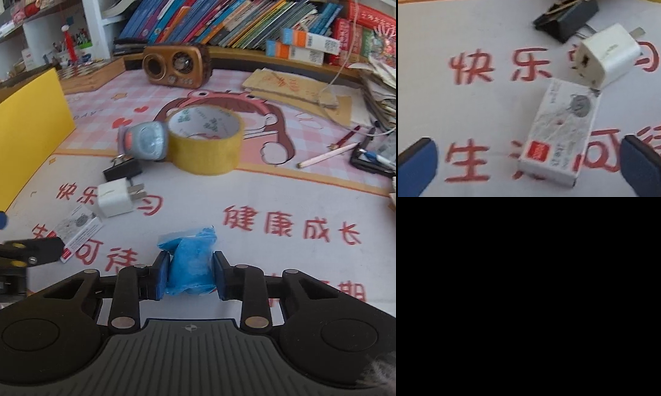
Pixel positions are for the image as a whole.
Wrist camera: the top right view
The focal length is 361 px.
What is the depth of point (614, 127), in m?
0.20
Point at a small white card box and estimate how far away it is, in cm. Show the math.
Position in the image: (560, 133)
Edge pixels: (532, 122), (588, 141)
Apparent size = √((588 - 532)² + (141 - 122)²) = 59 px
Real size ≈ 3.0 cm
Distance from the camera = focal length · real size / apparent size = 361 · 3.0 / 59 = 18.4 cm
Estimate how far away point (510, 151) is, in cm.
18.9
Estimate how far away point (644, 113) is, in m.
0.20
